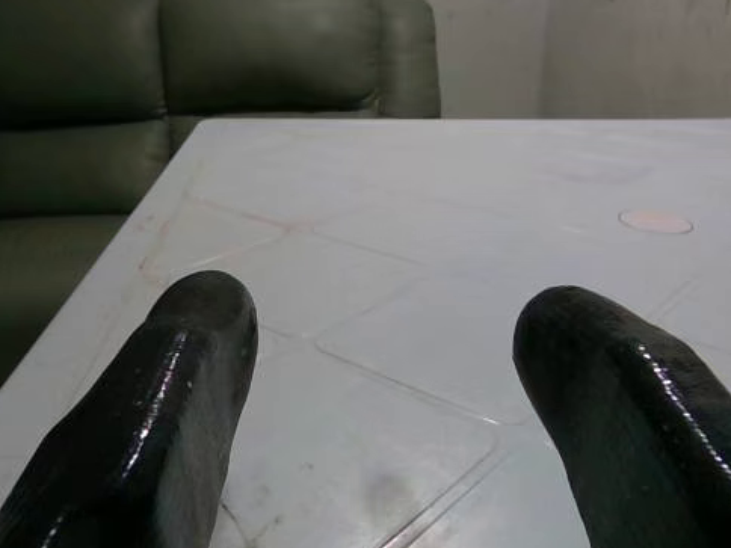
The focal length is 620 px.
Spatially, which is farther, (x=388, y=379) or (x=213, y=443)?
(x=388, y=379)

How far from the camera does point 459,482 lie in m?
0.220

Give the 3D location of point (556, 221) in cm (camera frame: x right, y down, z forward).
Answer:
(14.1, -3.9, 46.1)

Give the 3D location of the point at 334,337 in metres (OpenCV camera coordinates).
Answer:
(-0.016, 0.032, 0.309)

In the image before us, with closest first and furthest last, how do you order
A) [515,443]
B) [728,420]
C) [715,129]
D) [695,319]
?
[728,420] < [515,443] < [695,319] < [715,129]

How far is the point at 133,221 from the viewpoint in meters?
0.469

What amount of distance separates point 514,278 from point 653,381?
1.001ft

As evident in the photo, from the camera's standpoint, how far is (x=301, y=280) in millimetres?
371

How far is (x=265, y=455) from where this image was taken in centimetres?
23.1

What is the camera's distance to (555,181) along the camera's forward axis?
0.562 meters

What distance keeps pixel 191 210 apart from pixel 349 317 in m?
0.218

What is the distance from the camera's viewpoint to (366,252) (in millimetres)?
407

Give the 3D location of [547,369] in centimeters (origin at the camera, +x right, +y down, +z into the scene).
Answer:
(2.8, 1.5, 9.6)

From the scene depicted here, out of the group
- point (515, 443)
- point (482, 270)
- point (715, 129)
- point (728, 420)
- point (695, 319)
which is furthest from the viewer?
point (715, 129)

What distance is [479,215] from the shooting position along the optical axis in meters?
0.476

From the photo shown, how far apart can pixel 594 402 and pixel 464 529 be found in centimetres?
13.5

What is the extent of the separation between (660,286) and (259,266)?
240 millimetres

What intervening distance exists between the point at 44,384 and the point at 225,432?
0.226 metres

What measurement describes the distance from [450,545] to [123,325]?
20.7 centimetres

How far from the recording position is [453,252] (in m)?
0.407

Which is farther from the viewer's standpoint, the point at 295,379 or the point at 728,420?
the point at 295,379

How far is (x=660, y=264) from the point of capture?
15.35 inches

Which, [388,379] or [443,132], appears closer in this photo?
[388,379]
